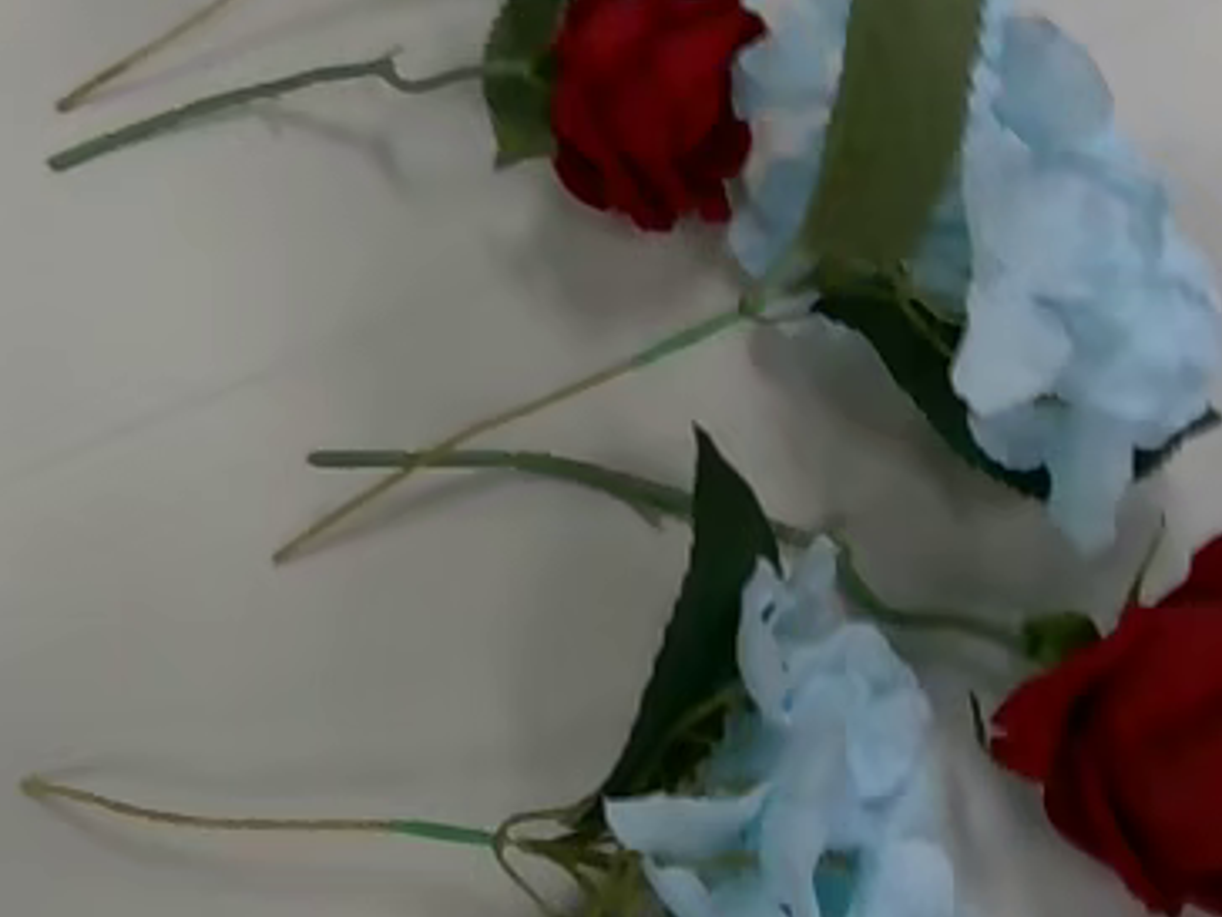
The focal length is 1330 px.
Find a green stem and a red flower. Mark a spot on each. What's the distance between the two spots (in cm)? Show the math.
Green stem: pixel (646, 495), depth ≈ 40.6 cm
Red flower: pixel (642, 85), depth ≈ 39.5 cm
Difference across the image ≈ 12.3 cm
Depth difference = 40.6 - 39.5 = 1.1 cm
Straight-line distance = sqrt(difference across the image^2 + depth difference^2) = sqrt(12.3^2 + 1.1^2) = 12.3 cm
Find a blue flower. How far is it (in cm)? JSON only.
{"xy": [1079, 303], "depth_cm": 28.8}
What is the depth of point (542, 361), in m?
0.44
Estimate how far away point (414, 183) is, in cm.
48.8
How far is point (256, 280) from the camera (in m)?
0.49
